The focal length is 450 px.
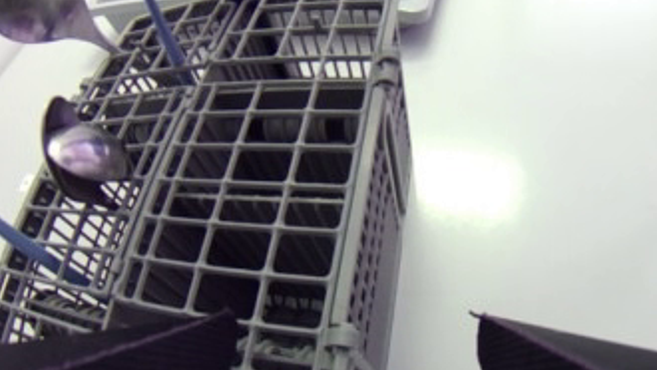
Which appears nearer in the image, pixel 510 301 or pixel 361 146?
pixel 361 146

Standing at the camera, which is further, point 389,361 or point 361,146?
point 389,361

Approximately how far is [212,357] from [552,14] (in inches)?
14.50

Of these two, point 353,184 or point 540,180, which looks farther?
point 540,180

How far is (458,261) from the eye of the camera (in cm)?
23.4

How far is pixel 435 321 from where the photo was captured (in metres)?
0.219

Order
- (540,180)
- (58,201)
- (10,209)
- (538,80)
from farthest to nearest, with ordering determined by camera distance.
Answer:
(10,209) > (538,80) > (540,180) > (58,201)

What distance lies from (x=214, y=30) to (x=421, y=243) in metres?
0.155

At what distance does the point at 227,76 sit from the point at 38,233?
0.338 ft

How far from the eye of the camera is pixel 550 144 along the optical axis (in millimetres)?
261

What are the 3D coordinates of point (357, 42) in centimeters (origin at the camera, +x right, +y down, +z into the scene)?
(1.1, -5.8, 17.6)

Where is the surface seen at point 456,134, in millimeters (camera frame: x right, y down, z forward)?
(82, -33, 280)

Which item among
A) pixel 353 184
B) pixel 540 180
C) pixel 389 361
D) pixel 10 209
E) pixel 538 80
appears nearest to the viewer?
pixel 353 184

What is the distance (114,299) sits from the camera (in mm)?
126

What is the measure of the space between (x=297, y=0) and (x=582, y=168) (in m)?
0.193

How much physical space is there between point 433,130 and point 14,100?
1.653 ft

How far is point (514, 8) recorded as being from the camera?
0.342 metres

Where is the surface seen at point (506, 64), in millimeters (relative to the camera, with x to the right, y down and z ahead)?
(129, -91, 306)

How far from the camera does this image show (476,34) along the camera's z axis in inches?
13.00

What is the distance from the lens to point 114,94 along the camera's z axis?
0.603 ft

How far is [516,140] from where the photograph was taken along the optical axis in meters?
0.268

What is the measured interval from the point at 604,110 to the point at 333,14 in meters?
0.205

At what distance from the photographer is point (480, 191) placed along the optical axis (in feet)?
0.834
